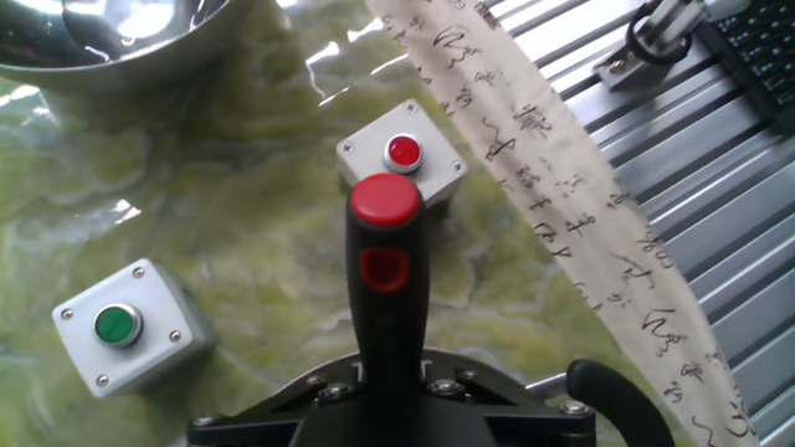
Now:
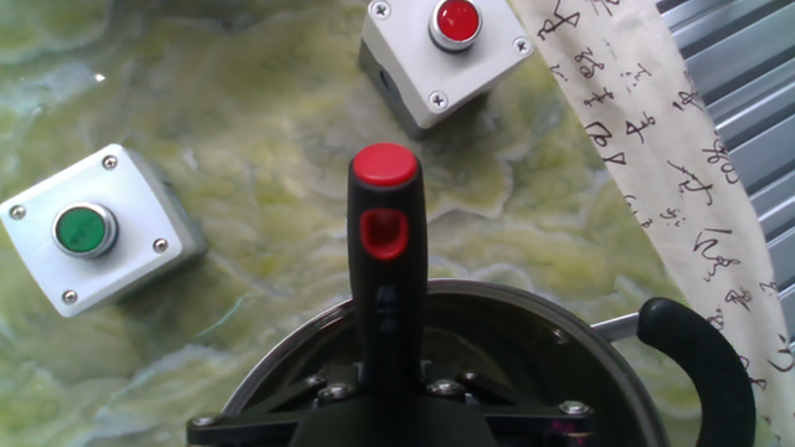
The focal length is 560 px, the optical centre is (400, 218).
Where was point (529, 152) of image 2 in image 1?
[487, 250]
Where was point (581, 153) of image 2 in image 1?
[532, 249]
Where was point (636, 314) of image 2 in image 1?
[564, 374]
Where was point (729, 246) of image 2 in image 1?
[676, 323]
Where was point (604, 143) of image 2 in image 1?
[551, 240]
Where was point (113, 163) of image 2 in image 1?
[141, 273]
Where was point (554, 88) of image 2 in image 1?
[503, 198]
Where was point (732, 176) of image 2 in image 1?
[666, 262]
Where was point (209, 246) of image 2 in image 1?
[217, 341]
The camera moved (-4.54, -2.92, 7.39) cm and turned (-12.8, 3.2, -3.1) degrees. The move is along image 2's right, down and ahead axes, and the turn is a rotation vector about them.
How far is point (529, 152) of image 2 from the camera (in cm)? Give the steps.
Same point in image 1: (487, 250)
Lens distortion: small
Without the rotation = (487, 250) rotated by (12.8, -3.2, 3.1) degrees = (457, 128)
Parallax in x = 457 − 529 = -72 px
Pixels from centre = 457 − 400 = 57 px
Depth = (focal length × move right − pixels from centre × move ahead) ÷ parallax = (560 × (-4.54) − 57 × 7.39) ÷ (-72) = (-2542.4 − 421.23) ÷ (-72) = -2963.63 ÷ (-72) = 41.2 cm
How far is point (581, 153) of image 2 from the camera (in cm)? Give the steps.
Same point in image 1: (532, 249)
Lens distortion: small
Without the rotation = (532, 249) rotated by (12.8, -3.2, 3.1) degrees = (502, 130)
Parallax in x = 502 − 581 = -79 px
Pixels from centre = 502 − 400 = 102 px
Depth = (focal length × move right − pixels from centre × move ahead) ÷ parallax = (560 × (-4.54) − 102 × 7.39) ÷ (-79) = (-2542.4 − 753.78) ÷ (-79) = -3296.18 ÷ (-79) = 41.7 cm
